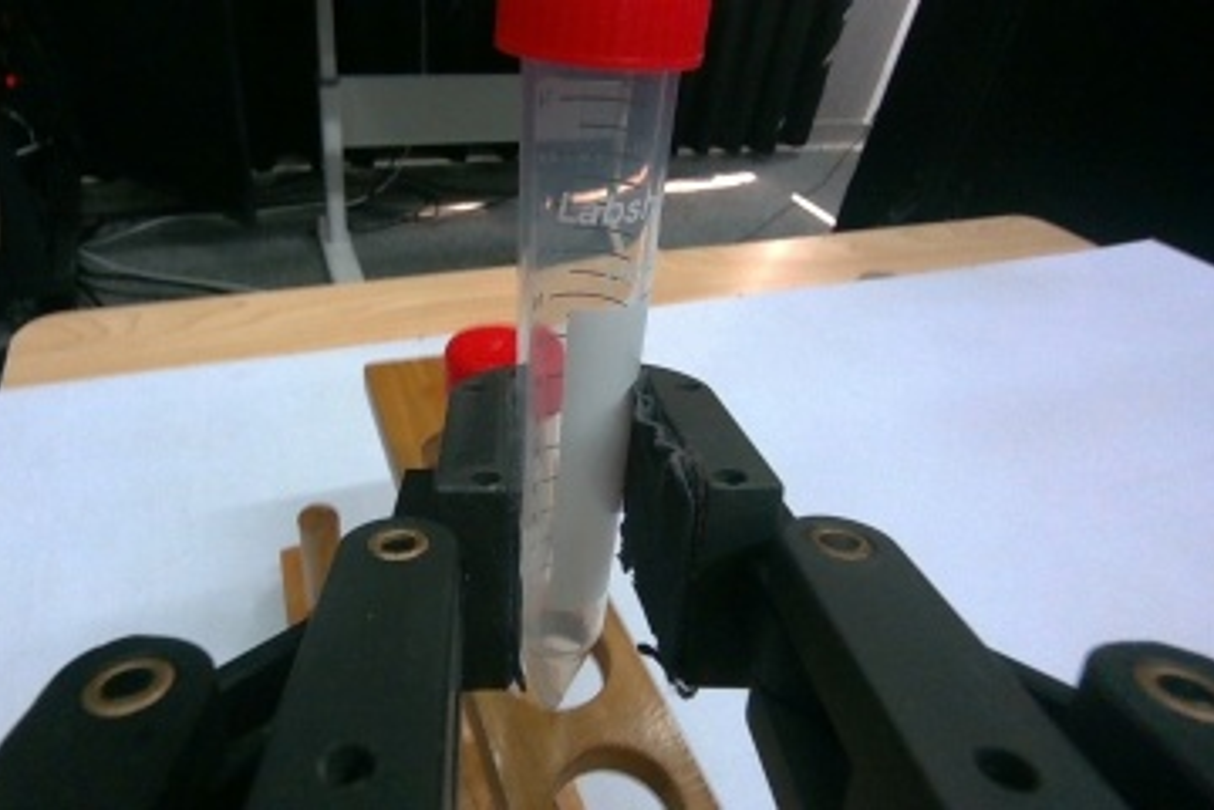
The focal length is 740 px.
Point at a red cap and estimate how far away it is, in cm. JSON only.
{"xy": [588, 42], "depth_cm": 6.8}
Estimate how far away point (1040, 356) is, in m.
0.418
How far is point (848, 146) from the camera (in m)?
2.639
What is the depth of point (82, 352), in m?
0.376
